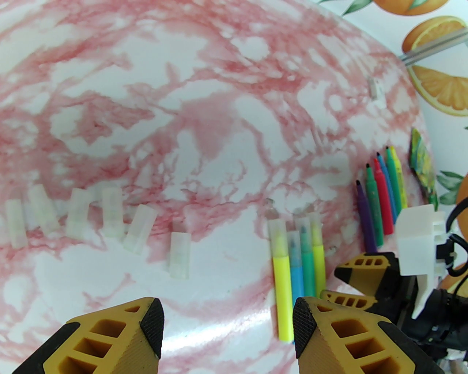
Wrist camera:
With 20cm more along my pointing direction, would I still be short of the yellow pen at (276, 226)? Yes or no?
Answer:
No.
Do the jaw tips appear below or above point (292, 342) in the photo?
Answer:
Above.
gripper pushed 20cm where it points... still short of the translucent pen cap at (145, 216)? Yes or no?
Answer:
No.
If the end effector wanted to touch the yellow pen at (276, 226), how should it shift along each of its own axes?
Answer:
Right by 5.6cm, down by 5.0cm, forward by 11.9cm.
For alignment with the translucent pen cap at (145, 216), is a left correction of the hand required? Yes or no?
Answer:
Yes.
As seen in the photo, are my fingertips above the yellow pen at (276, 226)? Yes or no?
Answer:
No.
